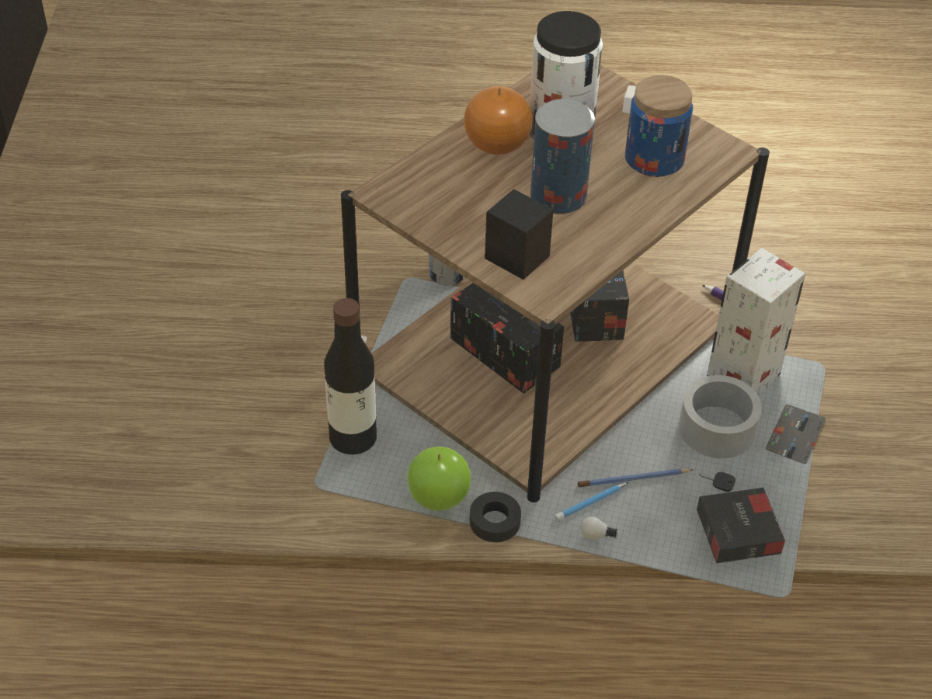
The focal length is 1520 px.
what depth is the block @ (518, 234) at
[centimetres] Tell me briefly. The camera is 164 cm from the block @ (518, 234).
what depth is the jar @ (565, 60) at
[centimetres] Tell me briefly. The camera is 174 cm from the jar @ (565, 60).
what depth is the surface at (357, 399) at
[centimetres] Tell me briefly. The camera is 182 cm from the surface at (357, 399).
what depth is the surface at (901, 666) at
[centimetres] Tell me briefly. The camera is 279 cm from the surface at (901, 666).
